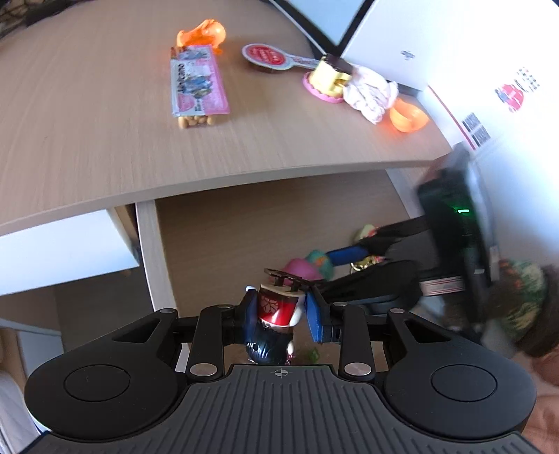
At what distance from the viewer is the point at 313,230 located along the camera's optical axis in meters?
0.341

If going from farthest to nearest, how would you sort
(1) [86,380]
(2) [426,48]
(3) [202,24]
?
1. (2) [426,48]
2. (3) [202,24]
3. (1) [86,380]

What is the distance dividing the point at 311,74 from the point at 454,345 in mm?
310

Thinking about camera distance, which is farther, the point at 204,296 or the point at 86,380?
the point at 204,296

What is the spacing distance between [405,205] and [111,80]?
1.561ft

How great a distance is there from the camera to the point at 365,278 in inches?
7.54

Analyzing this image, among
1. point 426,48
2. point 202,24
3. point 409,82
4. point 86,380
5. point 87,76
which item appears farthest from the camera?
point 409,82

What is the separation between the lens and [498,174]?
30.1cm

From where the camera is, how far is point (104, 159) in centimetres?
15.9

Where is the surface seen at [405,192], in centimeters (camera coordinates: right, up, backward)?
(22.2, 7.9, -43.3)

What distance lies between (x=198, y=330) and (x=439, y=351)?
0.077 m

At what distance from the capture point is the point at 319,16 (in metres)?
0.280

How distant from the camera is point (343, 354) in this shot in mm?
68

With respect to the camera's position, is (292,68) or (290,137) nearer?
(290,137)

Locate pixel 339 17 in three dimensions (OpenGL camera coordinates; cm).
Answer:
(7.5, 28.8, -25.0)

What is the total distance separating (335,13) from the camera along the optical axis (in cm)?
25.3

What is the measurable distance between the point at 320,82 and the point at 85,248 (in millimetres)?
296

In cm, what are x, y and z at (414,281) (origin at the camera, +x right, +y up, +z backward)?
(9.3, -3.2, -16.6)

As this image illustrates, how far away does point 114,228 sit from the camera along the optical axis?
0.598ft

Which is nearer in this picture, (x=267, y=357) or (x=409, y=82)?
(x=267, y=357)

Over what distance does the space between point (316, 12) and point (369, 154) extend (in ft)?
0.821

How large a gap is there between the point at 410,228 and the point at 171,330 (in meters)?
0.231

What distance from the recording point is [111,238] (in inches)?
7.57
